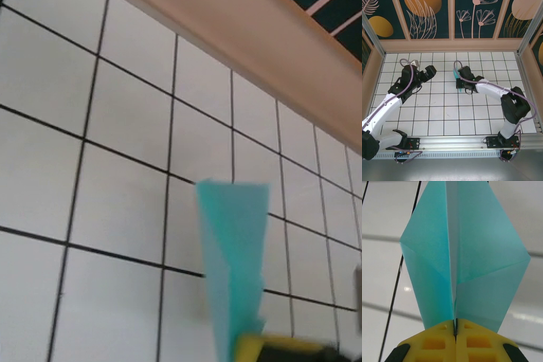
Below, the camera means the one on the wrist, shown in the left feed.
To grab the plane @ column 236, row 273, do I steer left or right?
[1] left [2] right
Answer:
[2]
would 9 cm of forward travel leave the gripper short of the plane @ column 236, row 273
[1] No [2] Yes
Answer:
[2]
